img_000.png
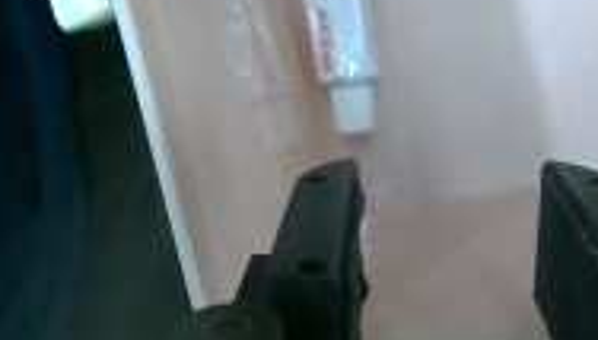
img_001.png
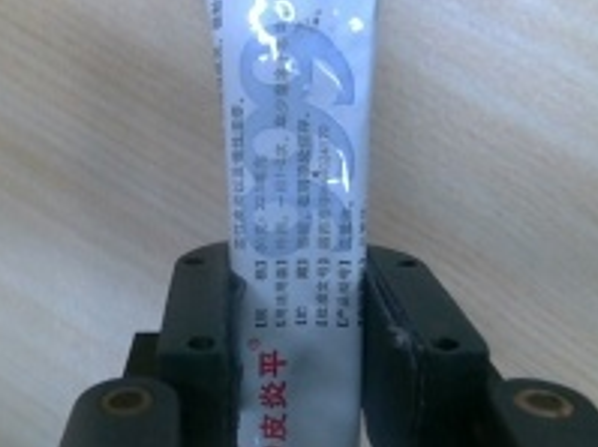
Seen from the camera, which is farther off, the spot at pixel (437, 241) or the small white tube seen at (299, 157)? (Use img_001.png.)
spot at pixel (437, 241)
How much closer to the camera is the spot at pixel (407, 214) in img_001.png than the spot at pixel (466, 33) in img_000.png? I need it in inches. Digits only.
4.5
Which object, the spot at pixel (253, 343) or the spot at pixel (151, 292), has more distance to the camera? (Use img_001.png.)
spot at pixel (151, 292)
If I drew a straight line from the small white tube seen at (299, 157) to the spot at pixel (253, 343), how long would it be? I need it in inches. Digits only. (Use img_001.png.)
1.1
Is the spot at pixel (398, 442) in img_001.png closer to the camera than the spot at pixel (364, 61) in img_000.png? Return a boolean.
true
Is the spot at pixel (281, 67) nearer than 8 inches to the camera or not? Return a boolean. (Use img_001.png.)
true
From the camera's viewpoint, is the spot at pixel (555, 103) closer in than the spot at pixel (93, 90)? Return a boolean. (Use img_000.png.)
true
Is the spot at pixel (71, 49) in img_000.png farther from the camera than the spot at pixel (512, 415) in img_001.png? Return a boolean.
true
